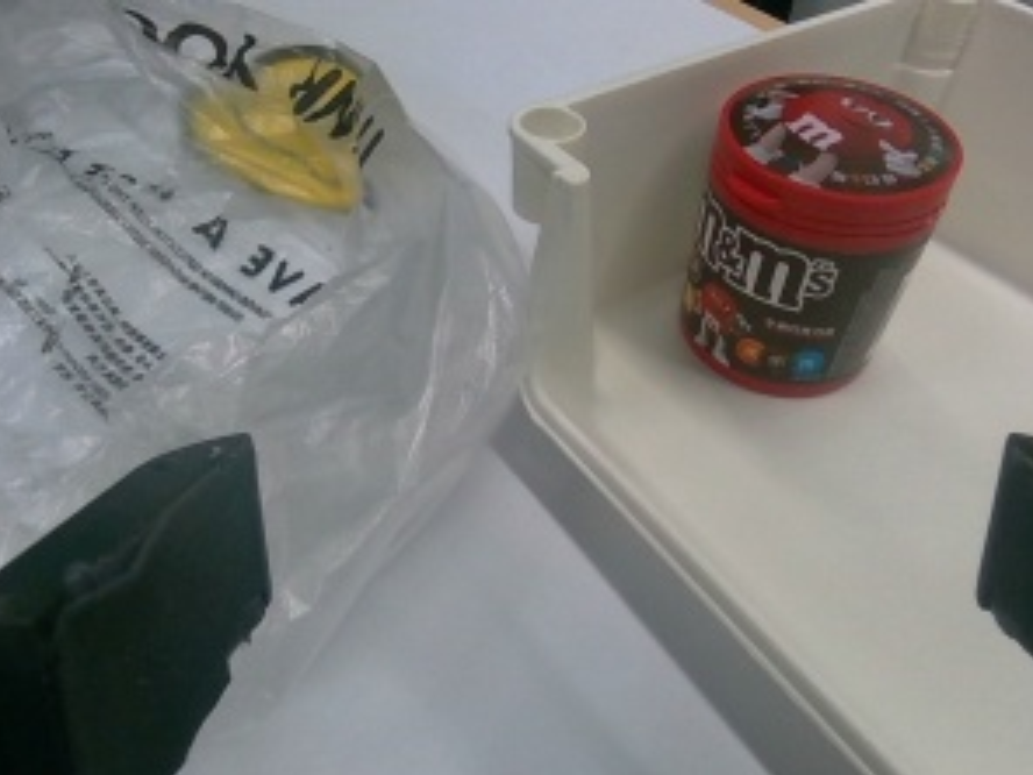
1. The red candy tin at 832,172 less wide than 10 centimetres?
Yes.
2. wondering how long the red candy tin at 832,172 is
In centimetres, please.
9.1
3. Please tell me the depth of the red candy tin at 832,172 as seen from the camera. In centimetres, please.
18.7
